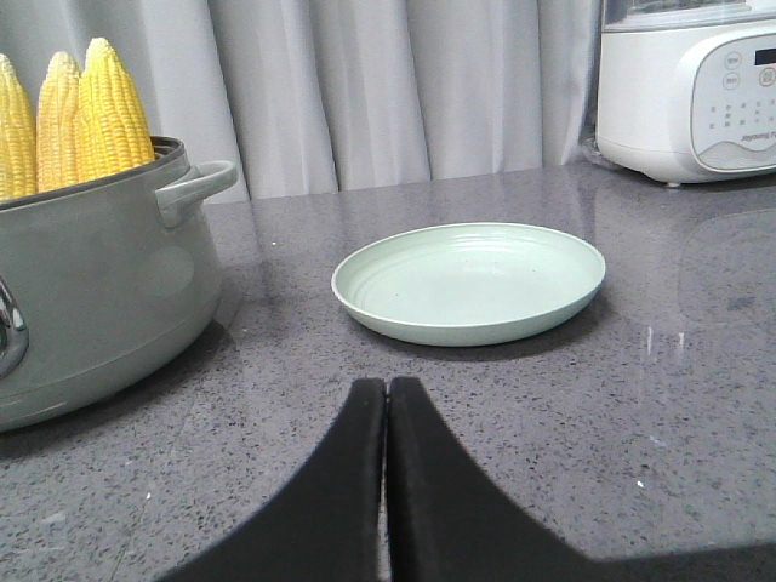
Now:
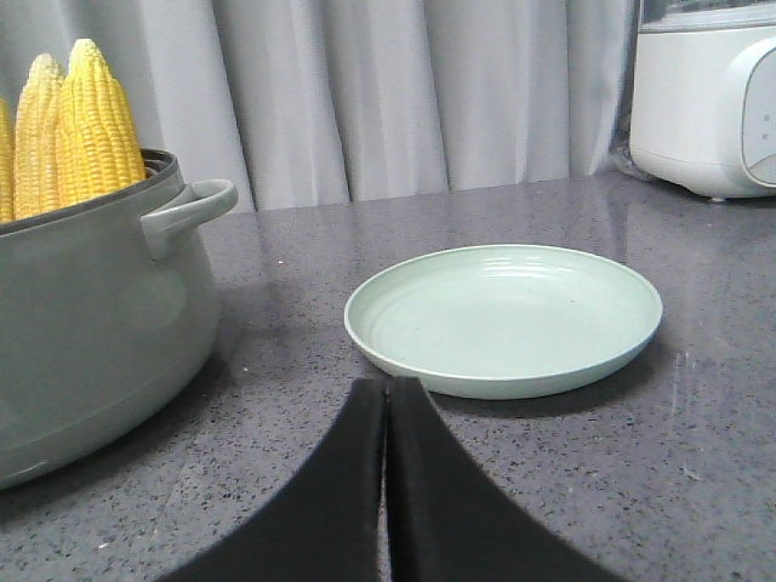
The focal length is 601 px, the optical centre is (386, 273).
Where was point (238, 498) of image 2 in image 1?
[242, 425]
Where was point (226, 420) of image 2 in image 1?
[229, 369]
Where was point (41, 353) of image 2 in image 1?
[75, 302]
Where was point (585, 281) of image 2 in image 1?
[544, 252]
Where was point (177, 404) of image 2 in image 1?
[185, 358]
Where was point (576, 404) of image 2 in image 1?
[530, 349]
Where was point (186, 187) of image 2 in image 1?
[191, 168]
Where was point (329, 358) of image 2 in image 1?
[318, 320]
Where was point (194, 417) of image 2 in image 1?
[201, 367]
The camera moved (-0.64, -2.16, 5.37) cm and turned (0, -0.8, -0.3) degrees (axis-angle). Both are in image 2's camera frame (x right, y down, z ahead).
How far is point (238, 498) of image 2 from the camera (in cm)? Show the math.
Match in image 1: (242, 425)
Lens distortion: small
Corrected for the turn = (242, 425) rotated by (0, 0.8, 0.3) degrees = (250, 424)
Disparity in y = 424 - 498 = -74 px
Pixels from centre = 424 - 273 = 151 px
Depth = (focal length × move down - pixels from centre × move ahead) / disparity = (601 × (-2.16) - 151 × 5.37) / (-74) = (-1298.16 - 810.87) / (-74) = -2109.03 / (-74) = 28.5 cm
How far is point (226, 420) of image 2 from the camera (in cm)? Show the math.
Match in image 1: (229, 369)
Lens distortion: small
Corrected for the turn = (229, 369) rotated by (0, 0.8, 0.3) degrees = (237, 368)
Disparity in y = 368 - 420 = -52 px
Pixels from centre = 368 - 273 = 95 px
Depth = (focal length × move down - pixels from centre × move ahead) / disparity = (601 × (-2.16) - 95 × 5.37) / (-52) = (-1298.16 - 510.15) / (-52) = -1808.31 / (-52) = 34.8 cm
